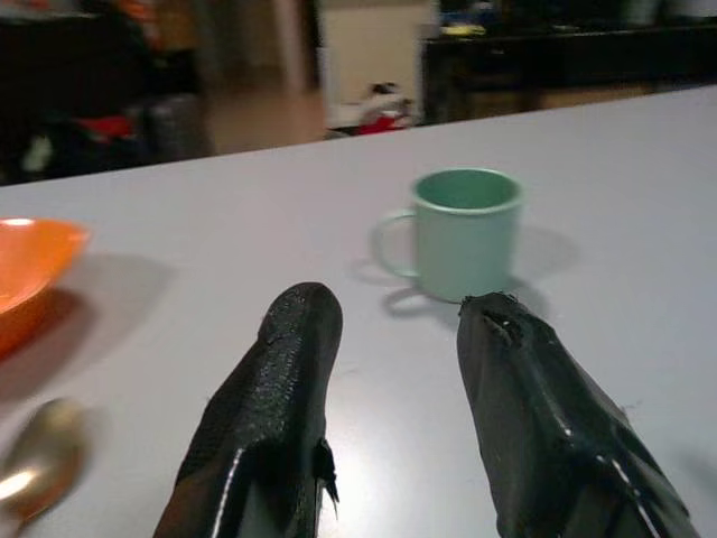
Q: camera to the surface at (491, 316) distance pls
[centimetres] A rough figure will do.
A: 8 cm
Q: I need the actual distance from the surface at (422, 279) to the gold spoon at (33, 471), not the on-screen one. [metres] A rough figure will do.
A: 0.25 m
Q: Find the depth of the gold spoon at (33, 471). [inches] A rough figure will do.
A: 9 in
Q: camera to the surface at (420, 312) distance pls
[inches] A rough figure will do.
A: 13 in
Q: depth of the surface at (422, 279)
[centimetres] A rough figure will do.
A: 34 cm
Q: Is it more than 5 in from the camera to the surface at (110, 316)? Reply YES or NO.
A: YES
